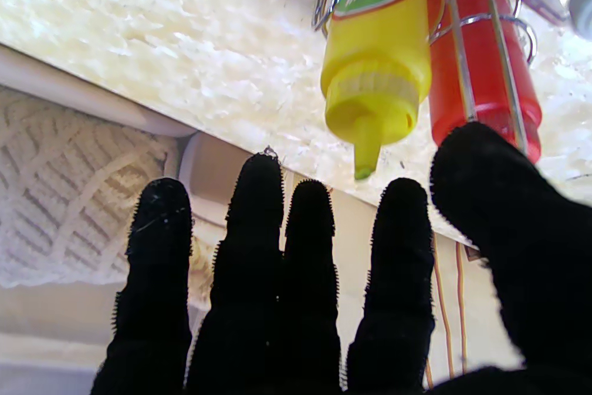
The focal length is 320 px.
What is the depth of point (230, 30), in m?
0.26
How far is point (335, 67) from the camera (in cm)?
13.1
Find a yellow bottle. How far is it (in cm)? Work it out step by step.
Position in the image: (376, 60)
Edge pixels: (321, 80), (430, 80)
Span in pixels = 430 - 321 = 109 px
Actual span ≈ 4.4 cm
Distance = focal length · actual span / span in pixels = 320 · 4.4 / 109 = 12.9 cm
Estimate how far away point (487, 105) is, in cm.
14.2
